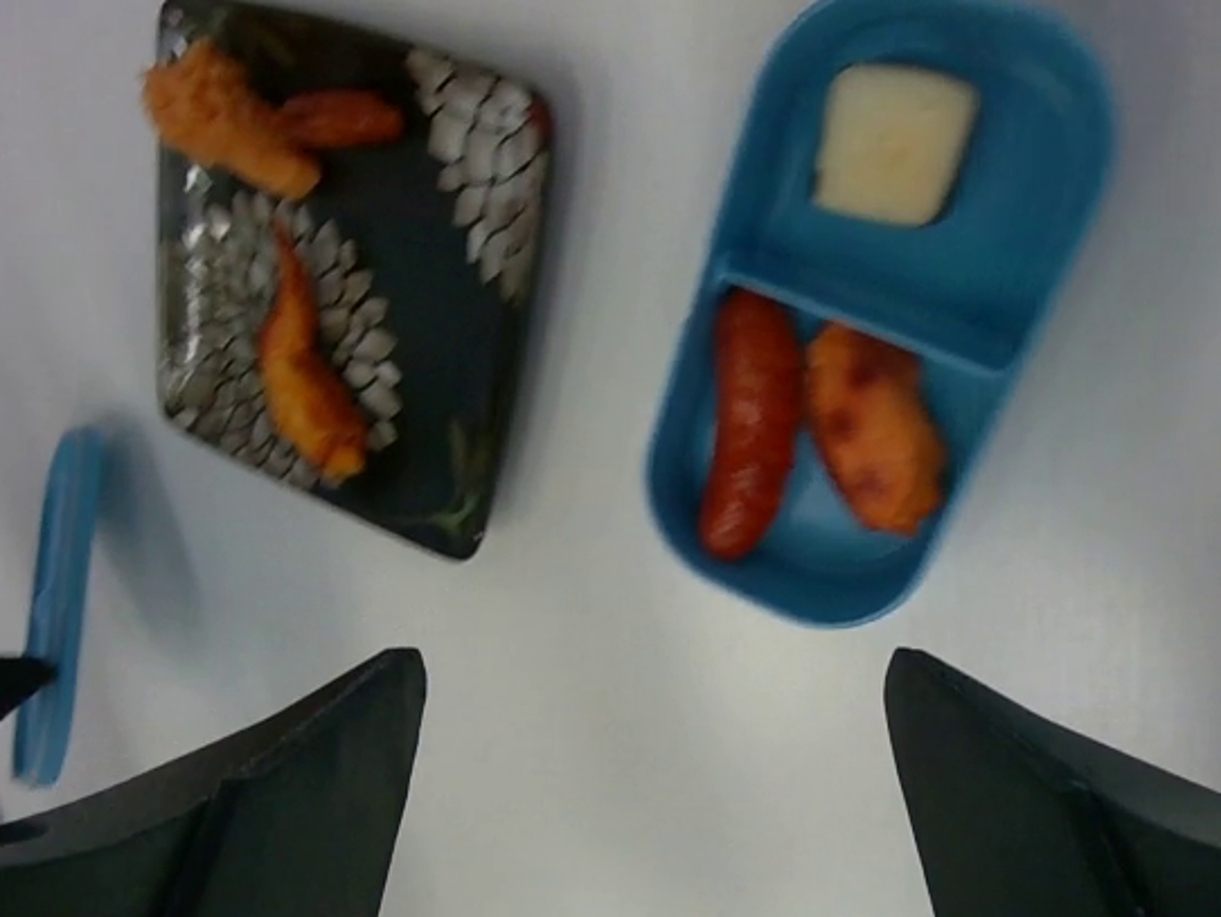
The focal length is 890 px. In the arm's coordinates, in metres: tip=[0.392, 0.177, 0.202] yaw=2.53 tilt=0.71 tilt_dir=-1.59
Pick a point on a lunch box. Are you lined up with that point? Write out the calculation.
Lunch box: pixel (688, 483)
Spot straight below the gripper: (872, 473)
Offset right in the picture ≈ -0.066 m
Offset up in the picture ≈ -0.008 m
Picture right, in the arm's axes = (cos(yaw), sin(yaw)) = (cos(2.53), sin(2.53)) = (-0.819, 0.574)
Picture up, in the arm's axes = (-sin(yaw), cos(yaw)) = (-0.574, -0.819)
Move = offset right · picture right + offset up · picture up = -0.066 · (-0.819, 0.574) + (-0.008) · (-0.574, -0.819) = (0.059, -0.031) m
Target = tip + move = (0.392, 0.177) + (0.059, -0.031) = (0.451, 0.146) m
Length of the move = √(0.059² + (-0.031)²) = 0.067 m
Lined up (within 0.02 m)? 0.067 ≥ 0.02, so no
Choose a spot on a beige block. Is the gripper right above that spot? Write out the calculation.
Beige block: pixel (895, 140)
Spot straight below the gripper: (872, 473)
Offset right in the picture ≈ 0.002 m
Offset up in the picture ≈ 0.100 m
Picture right, in the arm's axes = (cos(yaw), sin(yaw)) = (cos(2.53), sin(2.53)) = (-0.819, 0.574)
Picture up, in the arm's axes = (-sin(yaw), cos(yaw)) = (-0.574, -0.819)
Move = offset right · picture right + offset up · picture up = 0.002 · (-0.819, 0.574) + 0.100 · (-0.574, -0.819) = (-0.059, -0.081) m
Target = tip + move = (0.392, 0.177) + (-0.059, -0.081) = (0.333, 0.096) m
Length of the move = √((-0.059)² + (-0.081)²) = 0.100 m
Lined up (within 0.02 m)? 0.100 ≥ 0.02, so no
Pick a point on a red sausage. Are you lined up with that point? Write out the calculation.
Red sausage: pixel (749, 420)
Spot straight below the gripper: (872, 473)
Offset right in the picture ≈ -0.041 m
Offset up in the picture ≈ 0.017 m
Picture right, in the arm's axes = (cos(yaw), sin(yaw)) = (cos(2.53), sin(2.53)) = (-0.819, 0.574)
Picture up, in the arm's axes = (-sin(yaw), cos(yaw)) = (-0.574, -0.819)
Move = offset right · picture right + offset up · picture up = -0.041 · (-0.819, 0.574) + 0.017 · (-0.574, -0.819) = (0.024, -0.037) m
Target = tip + move = (0.392, 0.177) + (0.024, -0.037) = (0.416, 0.140) m
Length of the move = √(0.024² + (-0.037)²) = 0.044 m
Lined up (within 0.02 m)? 0.044 ≥ 0.02, so no
